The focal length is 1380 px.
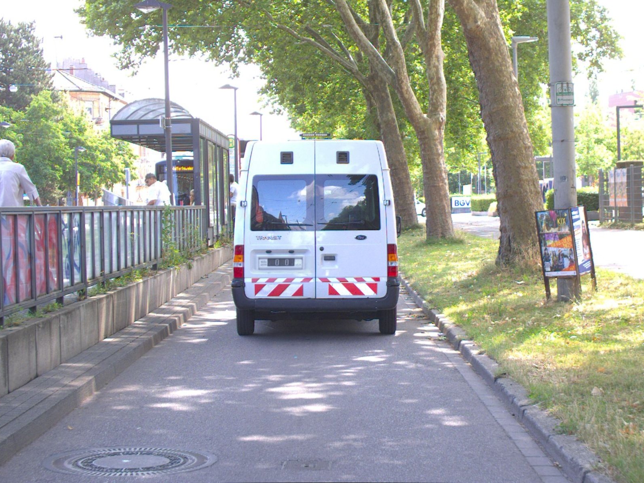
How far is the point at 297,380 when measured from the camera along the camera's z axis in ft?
40.2

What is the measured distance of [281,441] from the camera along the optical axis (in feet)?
29.5

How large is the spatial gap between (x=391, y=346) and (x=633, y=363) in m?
3.71

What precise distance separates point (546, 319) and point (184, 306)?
17.8 feet

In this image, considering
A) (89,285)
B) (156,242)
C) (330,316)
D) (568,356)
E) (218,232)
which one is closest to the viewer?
(568,356)

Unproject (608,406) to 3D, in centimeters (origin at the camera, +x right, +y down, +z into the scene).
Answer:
(201, 115, 967)

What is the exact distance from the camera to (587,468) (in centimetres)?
777

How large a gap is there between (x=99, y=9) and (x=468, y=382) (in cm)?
3678

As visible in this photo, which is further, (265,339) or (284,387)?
(265,339)

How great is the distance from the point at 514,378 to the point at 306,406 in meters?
1.99

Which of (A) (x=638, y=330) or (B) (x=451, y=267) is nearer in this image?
(A) (x=638, y=330)

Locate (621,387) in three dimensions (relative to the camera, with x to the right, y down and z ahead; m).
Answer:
(2.30, 1.11, 10.57)

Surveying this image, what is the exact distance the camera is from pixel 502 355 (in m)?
13.0

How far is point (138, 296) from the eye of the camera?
16.3 metres

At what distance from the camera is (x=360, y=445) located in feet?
29.1

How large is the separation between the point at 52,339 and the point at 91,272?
272 centimetres

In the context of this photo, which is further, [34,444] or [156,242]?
[156,242]

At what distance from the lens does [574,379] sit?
36.4ft

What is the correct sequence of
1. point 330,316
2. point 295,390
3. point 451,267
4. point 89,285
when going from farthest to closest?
point 451,267 > point 330,316 > point 89,285 > point 295,390

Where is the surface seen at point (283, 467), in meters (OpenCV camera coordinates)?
(-0.23, 1.33, 8.21)

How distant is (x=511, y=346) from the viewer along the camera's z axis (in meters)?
13.6

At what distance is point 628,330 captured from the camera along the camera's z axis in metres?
14.5

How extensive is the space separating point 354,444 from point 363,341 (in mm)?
6715
